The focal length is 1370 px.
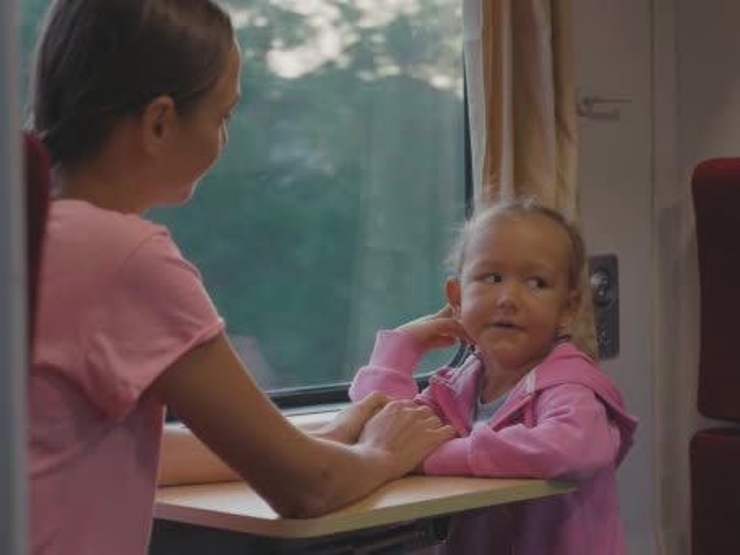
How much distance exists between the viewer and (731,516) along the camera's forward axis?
9.78 feet

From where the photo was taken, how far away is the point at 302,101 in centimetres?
259

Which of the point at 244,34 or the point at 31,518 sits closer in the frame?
the point at 31,518

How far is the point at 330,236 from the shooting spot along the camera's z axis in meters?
2.68

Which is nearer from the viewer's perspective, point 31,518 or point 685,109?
point 31,518

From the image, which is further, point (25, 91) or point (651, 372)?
point (651, 372)

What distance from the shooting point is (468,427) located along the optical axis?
7.54ft

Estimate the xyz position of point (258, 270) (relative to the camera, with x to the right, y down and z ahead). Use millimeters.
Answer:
(-205, -13, 2526)

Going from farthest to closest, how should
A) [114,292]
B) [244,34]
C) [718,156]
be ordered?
[718,156]
[244,34]
[114,292]

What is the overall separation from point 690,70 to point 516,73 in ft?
2.09

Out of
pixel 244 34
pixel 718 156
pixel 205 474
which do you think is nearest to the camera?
pixel 205 474

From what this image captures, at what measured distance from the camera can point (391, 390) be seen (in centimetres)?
231

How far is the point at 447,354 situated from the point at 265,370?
0.52 meters

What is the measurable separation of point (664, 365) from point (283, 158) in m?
1.17

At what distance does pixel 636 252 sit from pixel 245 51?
1.13 meters

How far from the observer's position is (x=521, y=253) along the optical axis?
224 centimetres

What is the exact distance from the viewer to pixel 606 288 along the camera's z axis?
307cm

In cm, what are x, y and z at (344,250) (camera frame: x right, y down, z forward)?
(-5, -5, 272)

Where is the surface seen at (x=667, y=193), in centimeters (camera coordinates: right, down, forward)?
(69, -19, 319)

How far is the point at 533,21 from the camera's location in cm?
272

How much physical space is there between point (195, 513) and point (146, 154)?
18.8 inches

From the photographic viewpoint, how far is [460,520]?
7.42 feet

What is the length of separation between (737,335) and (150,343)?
185cm
